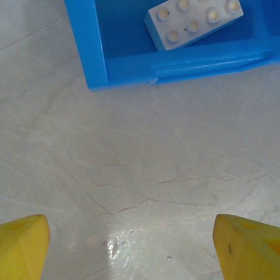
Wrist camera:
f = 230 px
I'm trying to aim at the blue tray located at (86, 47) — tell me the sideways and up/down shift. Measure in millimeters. Move the gripper 20 mm left and 65 mm up.
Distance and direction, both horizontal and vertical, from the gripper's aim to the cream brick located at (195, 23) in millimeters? Move the gripper 46 mm right and 77 mm up.
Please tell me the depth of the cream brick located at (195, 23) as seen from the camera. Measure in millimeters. 160 mm or so.
